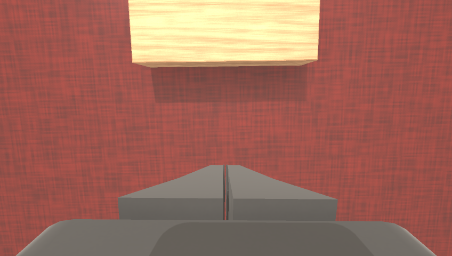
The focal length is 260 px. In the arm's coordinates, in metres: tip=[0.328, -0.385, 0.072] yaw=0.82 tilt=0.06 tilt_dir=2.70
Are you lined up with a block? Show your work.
Block: pixel (224, 32)
Where the gripper would land: (226, 137)
Gap right in the image: about -0.002 m
Gap up in the image: about 0.087 m
Image right, in the arm's axes = (cos(yaw), sin(yaw)) = (cos(0.82), sin(0.82)) = (0.682, 0.731)
Image up, in the arm's axes = (-sin(yaw), cos(yaw)) = (-0.731, 0.682)
Move = gap right * image right + gap up * image up = -0.002 * (0.682, 0.731) + 0.087 * (-0.731, 0.682) = (-0.065, 0.058) m
New position = tip + move = (0.328, -0.385) + (-0.065, 0.058) = (0.263, -0.327) m
Distance to move = sqrt((-0.065)^2 + 0.058^2) = 0.087 m
Lined up (within 0.02 m)? 0.087 >= 0.02, so no
